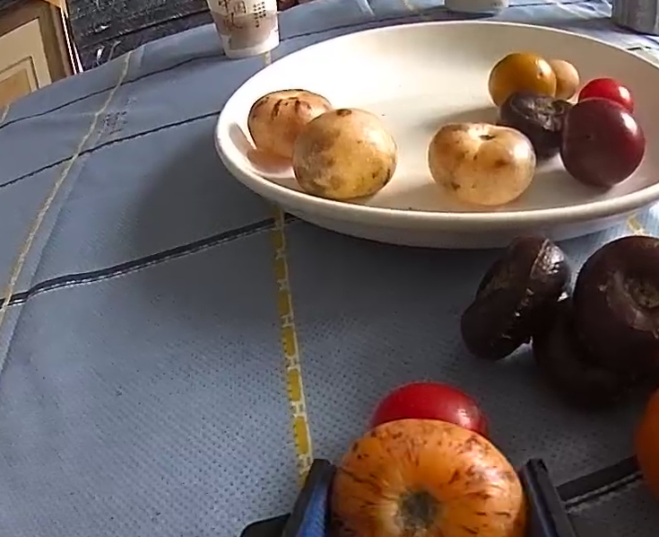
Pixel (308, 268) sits 233 mm from the camera.
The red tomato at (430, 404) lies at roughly 138 mm from the camera.
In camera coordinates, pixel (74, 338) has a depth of 229 mm.
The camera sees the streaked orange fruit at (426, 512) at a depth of 96 mm.
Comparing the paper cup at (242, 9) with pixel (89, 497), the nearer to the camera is pixel (89, 497).
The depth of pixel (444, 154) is 217 mm.
